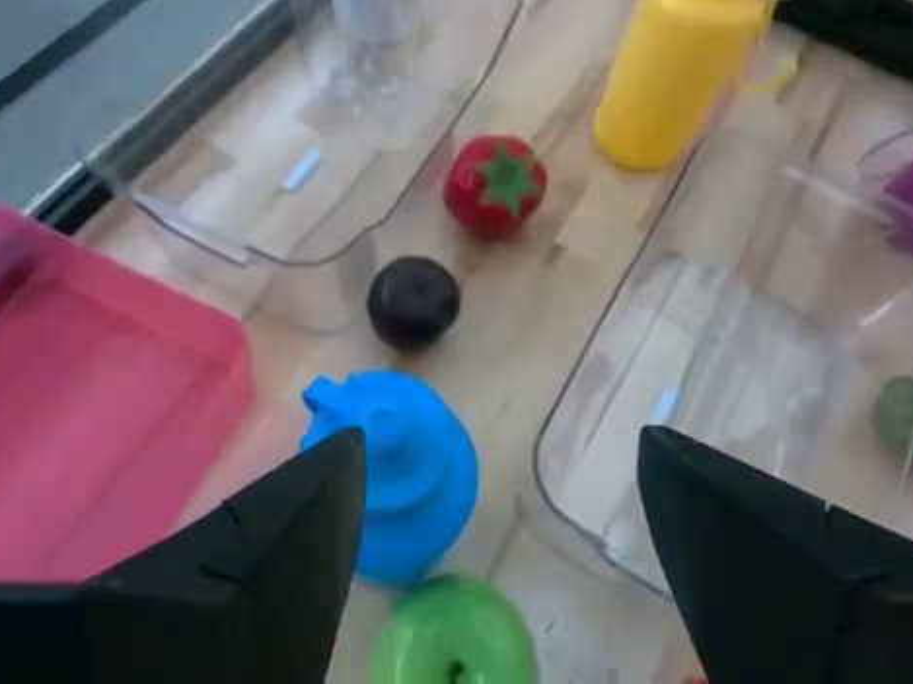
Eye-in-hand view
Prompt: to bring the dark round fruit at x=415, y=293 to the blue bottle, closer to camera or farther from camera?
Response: closer

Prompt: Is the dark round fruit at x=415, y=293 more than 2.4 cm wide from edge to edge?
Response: yes

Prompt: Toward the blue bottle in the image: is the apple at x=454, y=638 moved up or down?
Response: up

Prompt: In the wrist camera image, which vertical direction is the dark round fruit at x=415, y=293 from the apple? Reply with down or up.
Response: up

